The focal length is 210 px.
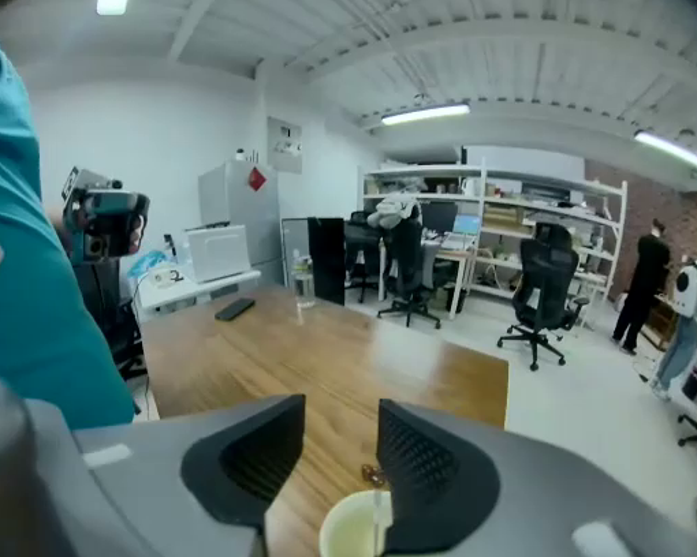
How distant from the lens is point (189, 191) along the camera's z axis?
1.602m

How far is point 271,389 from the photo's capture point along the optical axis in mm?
350

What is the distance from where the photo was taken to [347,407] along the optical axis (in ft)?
1.058

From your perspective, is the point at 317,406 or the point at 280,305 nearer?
the point at 317,406

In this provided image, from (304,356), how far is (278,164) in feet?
8.144

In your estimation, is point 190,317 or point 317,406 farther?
point 190,317

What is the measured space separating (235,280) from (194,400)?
76.0cm

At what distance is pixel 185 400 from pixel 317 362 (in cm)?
28.7

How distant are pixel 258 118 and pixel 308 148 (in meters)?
0.766

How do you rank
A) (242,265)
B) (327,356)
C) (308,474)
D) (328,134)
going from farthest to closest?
(328,134)
(242,265)
(327,356)
(308,474)

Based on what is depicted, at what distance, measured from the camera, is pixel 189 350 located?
0.431 meters

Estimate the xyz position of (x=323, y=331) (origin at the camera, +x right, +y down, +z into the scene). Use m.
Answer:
(-0.071, 0.146, 0.559)

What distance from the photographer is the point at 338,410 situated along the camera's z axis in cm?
31.6

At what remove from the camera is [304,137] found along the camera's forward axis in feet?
8.060

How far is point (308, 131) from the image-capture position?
248.9cm

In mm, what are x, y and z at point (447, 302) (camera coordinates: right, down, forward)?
(1033, 238, 2023)

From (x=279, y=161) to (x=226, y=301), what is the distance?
2.174 meters

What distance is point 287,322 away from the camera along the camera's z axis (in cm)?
59.1

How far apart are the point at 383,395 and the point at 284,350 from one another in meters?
0.256

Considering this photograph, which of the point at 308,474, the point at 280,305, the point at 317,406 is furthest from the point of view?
the point at 280,305

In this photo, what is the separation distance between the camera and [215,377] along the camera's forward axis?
36.2 cm

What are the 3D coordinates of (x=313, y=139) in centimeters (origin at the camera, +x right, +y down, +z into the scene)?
(-47.2, -192.9, 258.7)

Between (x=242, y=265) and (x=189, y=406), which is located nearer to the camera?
(x=189, y=406)
